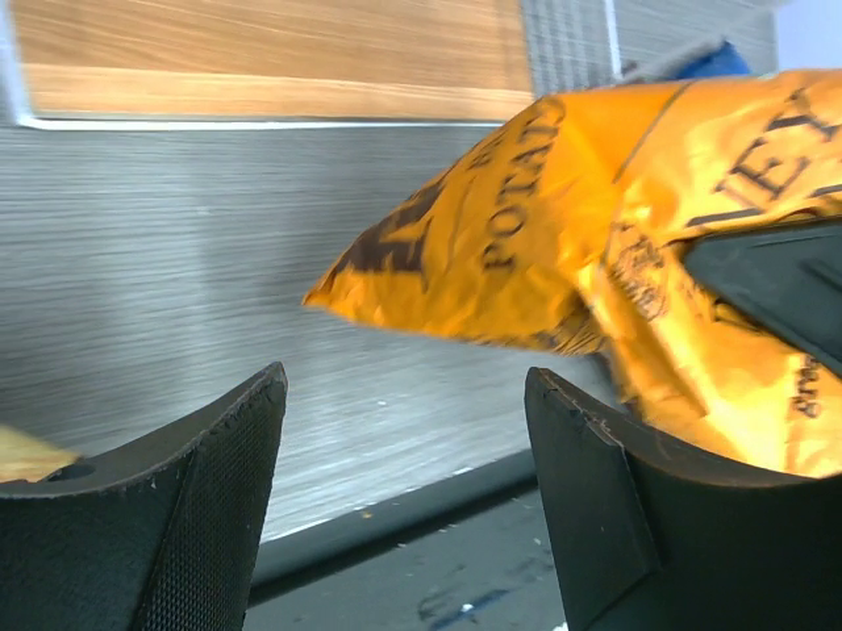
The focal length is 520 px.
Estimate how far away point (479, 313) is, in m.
0.172
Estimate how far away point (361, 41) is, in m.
0.289
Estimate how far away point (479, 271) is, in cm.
16.9
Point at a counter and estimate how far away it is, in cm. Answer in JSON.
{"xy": [198, 291], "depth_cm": 25.3}
